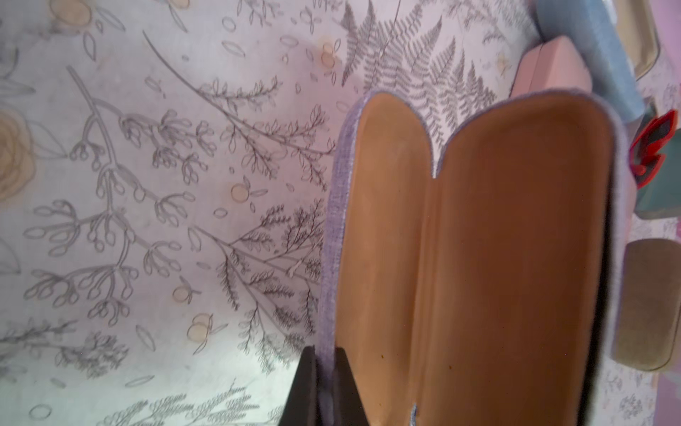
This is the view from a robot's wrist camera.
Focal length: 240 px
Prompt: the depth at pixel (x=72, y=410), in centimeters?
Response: 10.2cm

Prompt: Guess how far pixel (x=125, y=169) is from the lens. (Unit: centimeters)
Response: 10.8cm

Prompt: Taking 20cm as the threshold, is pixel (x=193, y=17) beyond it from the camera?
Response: no

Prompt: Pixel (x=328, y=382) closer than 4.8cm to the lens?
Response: no

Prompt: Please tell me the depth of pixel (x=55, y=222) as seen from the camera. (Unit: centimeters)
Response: 9.9cm

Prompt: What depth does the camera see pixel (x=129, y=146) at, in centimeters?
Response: 10.8cm

